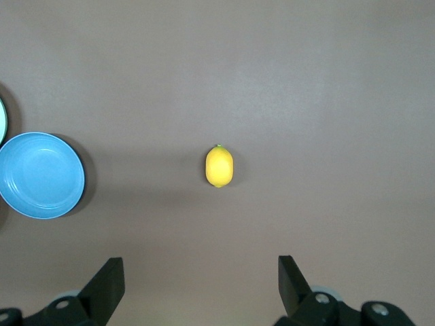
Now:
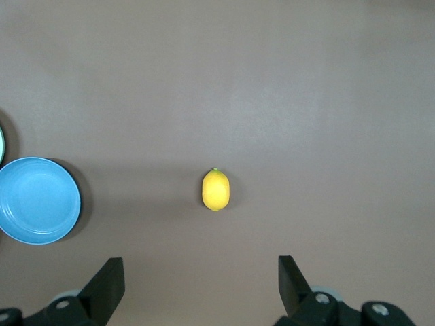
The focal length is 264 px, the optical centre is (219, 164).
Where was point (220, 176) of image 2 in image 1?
[224, 153]
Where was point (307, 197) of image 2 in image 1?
[311, 175]
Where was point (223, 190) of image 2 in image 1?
[227, 166]
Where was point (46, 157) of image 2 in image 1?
[50, 133]
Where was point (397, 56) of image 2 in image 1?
[409, 30]
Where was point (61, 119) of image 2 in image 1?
[63, 94]
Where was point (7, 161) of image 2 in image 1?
[10, 135]
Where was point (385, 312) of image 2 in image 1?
on the gripper
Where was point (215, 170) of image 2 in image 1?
[218, 146]
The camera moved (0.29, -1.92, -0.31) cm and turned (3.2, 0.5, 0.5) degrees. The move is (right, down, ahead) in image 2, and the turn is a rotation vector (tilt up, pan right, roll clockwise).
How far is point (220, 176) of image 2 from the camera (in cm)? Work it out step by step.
Match in image 1: (224, 153)
Lens distortion: small
With the camera's turn undone = (224, 153) rotated by (-3.2, -0.5, -0.5) degrees = (222, 168)
Parallax in y = 168 - 176 = -8 px, too small to triangulate
Depth ≈ 55.9 cm
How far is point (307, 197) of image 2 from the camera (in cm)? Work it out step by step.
Match in image 1: (311, 175)
Lens distortion: small
With the camera's turn undone = (311, 175) rotated by (-3.2, -0.5, -0.5) degrees = (309, 189)
Parallax in y = 189 - 197 = -8 px, too small to triangulate
Depth ≈ 61.1 cm
